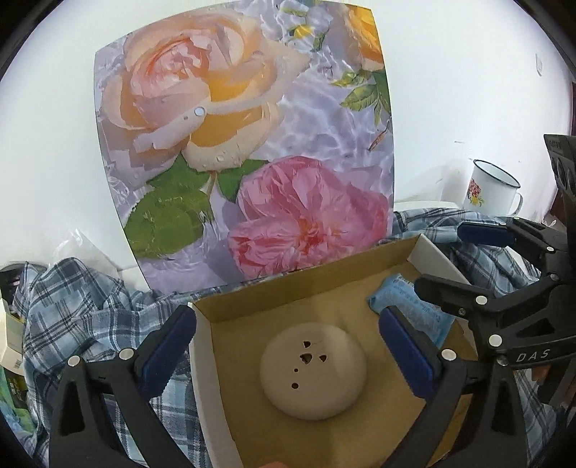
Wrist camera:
sensor-to-spot at pixel (304,137) distance: 7.1 inches
the spot at pixel (123,250) depth: 9.8 inches
distance the spot at pixel (309,211) to the spot at pixel (219,405): 7.4 inches
the spot at pixel (216,205) camera depth: 7.6 inches
distance from camera to the spot at pixel (219,405): 5.0 inches
camera depth of the spot at pixel (419,183): 13.2 inches
